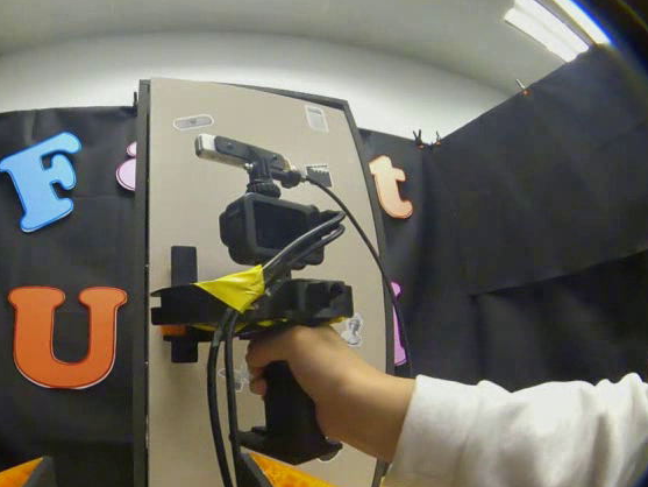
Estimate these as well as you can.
Say the depth of point (x=216, y=100). Answer in cm. Return JSON.
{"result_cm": 56.1}
What distance separates point (x=11, y=291) from the camera (cm)? Return JSON.
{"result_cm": 65.6}
Can you tell how far point (x=11, y=125) is from the camera (cm)? Return JSON.
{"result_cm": 84.2}
Distance of point (x=22, y=73) from the lens (cm)? Return JSON.
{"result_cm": 132.3}
How much distance separates the camera from point (x=468, y=266) (cm)? Return JSON.
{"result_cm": 121.4}
How much distance separates the camera from point (x=329, y=336) (cm)? Return JSON.
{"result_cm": 26.3}
